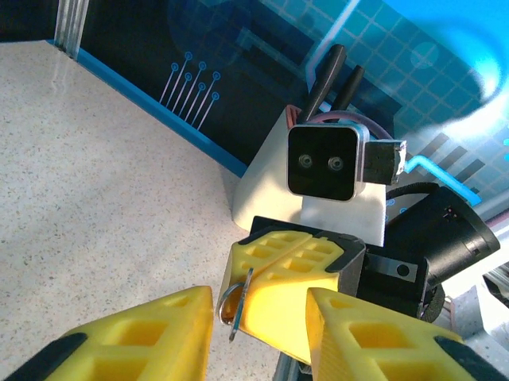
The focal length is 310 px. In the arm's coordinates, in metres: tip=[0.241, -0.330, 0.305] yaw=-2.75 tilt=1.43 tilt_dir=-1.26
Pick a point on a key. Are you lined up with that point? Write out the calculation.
Key: pixel (240, 307)
Where the gripper would land if lowered straight down: (240, 321)
Error right in the picture: about -0.002 m
Error up in the picture: about 0.004 m
Picture right, in the arm's axes = (cos(yaw), sin(yaw)) = (cos(-2.75), sin(-2.75)) = (-0.924, -0.382)
Picture up, in the arm's axes = (-sin(yaw), cos(yaw)) = (0.382, -0.924)
Move = error right * picture right + error up * picture up = -0.002 * (-0.924, -0.382) + 0.004 * (0.382, -0.924) = (0.003, -0.003) m
Goal = tip + move = (0.241, -0.330) + (0.003, -0.003) = (0.244, -0.333) m
Length of the move = sqrt(0.003^2 + (-0.003)^2) = 0.004 m
Lined up (within 0.02 m)? 0.004 < 0.02, so yes
